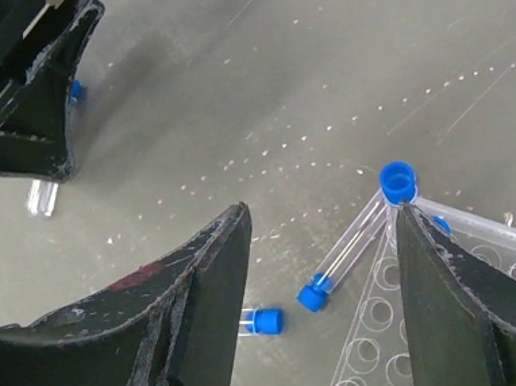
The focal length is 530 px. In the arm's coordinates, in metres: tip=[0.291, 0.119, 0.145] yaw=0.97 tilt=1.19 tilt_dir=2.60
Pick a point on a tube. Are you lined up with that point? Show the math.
Tube: at (357, 239)
Spot straight below the gripper: (362, 265)
Error right in the picture ≈ -0.002 m
Error up in the picture ≈ 0.014 m
Picture right, in the arm's axes = (cos(yaw), sin(yaw)) = (cos(0.97), sin(0.97)) = (0.565, 0.825)
Picture up, in the arm's axes = (-sin(yaw), cos(yaw)) = (-0.825, 0.565)
Move = error right * picture right + error up * picture up = -0.002 * (0.565, 0.825) + 0.014 * (-0.825, 0.565) = (-0.013, 0.006) m
Target = tip + move = (0.291, 0.119) + (-0.013, 0.006) = (0.278, 0.125) m
Length of the move = sqrt((-0.013)^2 + 0.006^2) = 0.014 m
Lined up (within 0.02 m)? 0.014 < 0.02, so yes
